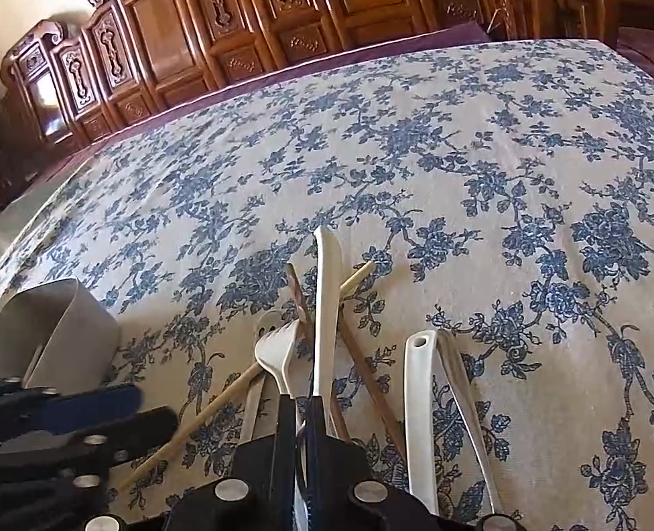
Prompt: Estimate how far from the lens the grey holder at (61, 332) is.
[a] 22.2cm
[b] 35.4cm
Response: a

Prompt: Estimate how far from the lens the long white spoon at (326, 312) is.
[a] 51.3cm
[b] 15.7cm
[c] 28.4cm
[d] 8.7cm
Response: b

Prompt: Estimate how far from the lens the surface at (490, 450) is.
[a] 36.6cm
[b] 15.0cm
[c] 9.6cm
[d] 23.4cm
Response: b

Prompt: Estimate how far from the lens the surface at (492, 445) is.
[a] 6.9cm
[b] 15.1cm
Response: b

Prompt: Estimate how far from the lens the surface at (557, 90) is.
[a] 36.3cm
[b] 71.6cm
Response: a

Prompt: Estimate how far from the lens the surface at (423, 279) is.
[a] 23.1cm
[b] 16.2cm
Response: a

